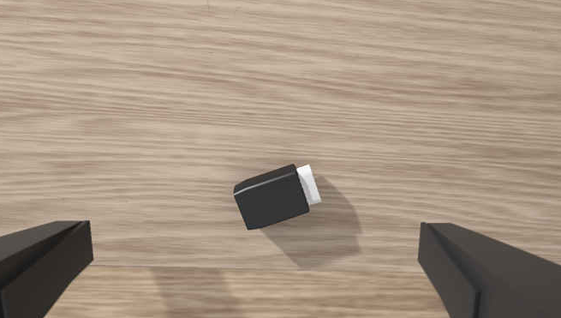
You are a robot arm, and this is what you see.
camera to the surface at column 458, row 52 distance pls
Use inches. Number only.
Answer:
6.7
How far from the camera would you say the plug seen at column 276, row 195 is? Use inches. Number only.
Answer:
6.9
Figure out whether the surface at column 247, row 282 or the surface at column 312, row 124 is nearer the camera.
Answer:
surface at column 312, row 124
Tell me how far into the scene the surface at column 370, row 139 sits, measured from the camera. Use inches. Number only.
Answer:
7.2
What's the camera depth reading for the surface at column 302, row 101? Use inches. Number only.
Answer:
6.9
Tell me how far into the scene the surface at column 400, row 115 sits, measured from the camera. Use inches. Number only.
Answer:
7.1
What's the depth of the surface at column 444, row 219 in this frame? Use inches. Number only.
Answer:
7.7
